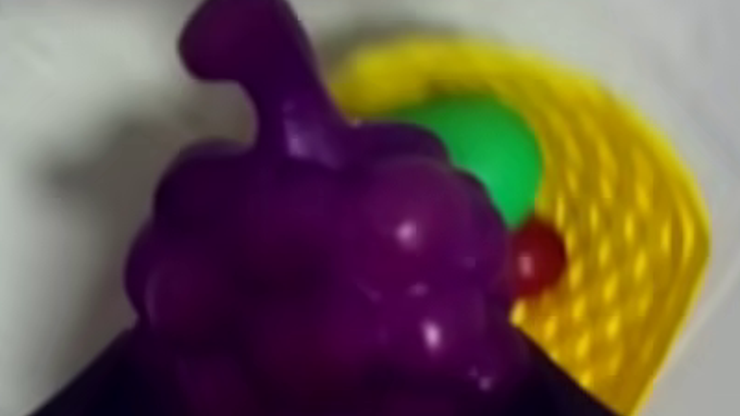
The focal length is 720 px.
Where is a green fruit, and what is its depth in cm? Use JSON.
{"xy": [491, 146], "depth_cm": 27.8}
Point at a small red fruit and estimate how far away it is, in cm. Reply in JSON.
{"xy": [537, 257], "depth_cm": 31.4}
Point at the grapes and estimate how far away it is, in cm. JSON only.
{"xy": [326, 278], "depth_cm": 10.0}
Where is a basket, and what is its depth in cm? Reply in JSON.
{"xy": [639, 241], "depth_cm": 29.9}
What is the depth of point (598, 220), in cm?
31.9
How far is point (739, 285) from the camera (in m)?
0.393
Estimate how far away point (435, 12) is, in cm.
32.3
